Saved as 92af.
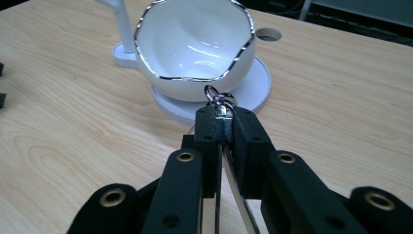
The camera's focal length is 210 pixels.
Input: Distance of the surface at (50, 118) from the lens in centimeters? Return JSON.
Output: {"estimate_cm": 26.9}
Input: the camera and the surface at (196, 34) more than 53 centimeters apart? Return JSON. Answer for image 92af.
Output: {"estimate": false}
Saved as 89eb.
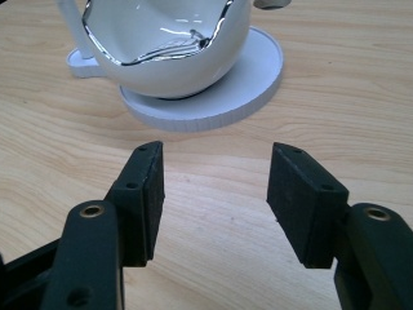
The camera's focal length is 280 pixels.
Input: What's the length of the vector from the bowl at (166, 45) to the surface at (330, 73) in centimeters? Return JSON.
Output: {"estimate_cm": 15.8}
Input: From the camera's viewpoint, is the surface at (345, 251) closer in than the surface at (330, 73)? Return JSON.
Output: {"estimate": true}
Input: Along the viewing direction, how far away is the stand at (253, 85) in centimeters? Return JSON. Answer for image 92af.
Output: {"estimate_cm": 28.5}
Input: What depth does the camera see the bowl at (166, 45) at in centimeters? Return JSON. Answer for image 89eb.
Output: {"estimate_cm": 27.1}
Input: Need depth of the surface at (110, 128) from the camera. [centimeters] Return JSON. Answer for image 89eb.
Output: {"estimate_cm": 26.4}
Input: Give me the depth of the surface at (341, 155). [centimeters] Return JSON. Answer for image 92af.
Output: {"estimate_cm": 23.3}
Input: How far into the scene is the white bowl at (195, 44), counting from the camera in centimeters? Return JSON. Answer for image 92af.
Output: {"estimate_cm": 29.1}
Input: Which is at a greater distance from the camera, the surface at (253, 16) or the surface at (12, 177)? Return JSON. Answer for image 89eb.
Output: {"estimate": "surface at (253, 16)"}
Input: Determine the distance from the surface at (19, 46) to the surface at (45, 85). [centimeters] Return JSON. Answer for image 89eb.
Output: {"estimate_cm": 14.5}
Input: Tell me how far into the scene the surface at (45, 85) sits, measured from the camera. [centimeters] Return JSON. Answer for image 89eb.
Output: {"estimate_cm": 33.1}
